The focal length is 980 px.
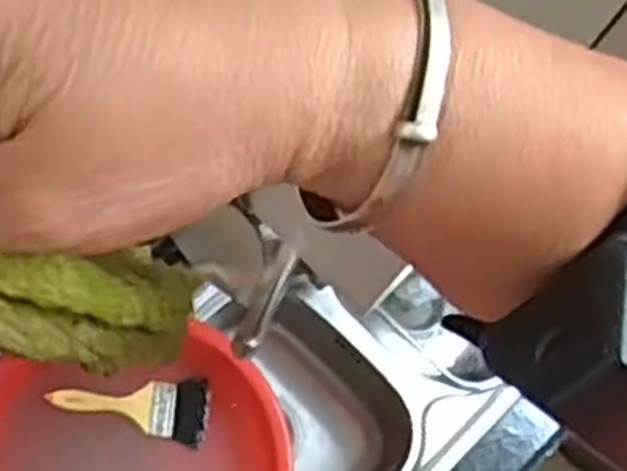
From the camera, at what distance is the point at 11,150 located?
0.167 metres

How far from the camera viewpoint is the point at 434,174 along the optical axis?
0.203m

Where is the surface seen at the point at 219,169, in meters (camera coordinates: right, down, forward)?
(-0.018, -0.012, 0.184)

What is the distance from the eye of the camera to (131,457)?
116.9 centimetres

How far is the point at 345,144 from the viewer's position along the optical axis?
7.73 inches

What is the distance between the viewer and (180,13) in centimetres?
17.3

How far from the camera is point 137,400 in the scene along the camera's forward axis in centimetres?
116.1

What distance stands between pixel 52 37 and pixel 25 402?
1.035m

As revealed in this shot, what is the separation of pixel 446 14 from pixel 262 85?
0.043 metres

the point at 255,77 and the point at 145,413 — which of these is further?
the point at 145,413

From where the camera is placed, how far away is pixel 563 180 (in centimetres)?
20.7

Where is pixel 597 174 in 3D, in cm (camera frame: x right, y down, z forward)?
(5.6, -1.2, 20.9)

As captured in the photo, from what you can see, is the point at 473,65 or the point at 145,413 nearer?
the point at 473,65

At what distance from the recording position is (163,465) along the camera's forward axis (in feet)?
3.851

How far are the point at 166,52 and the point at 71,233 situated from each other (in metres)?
0.037

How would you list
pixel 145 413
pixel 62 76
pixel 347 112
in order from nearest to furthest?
pixel 62 76
pixel 347 112
pixel 145 413

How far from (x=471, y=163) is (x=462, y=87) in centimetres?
1.5

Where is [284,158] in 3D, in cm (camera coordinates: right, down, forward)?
(-0.6, -1.5, 19.3)

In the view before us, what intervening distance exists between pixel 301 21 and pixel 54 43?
49 millimetres

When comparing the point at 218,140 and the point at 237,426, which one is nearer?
the point at 218,140

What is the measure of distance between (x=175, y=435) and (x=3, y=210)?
1.033 metres

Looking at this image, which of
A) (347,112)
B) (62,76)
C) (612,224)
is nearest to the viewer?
(62,76)

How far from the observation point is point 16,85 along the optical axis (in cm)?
16.2
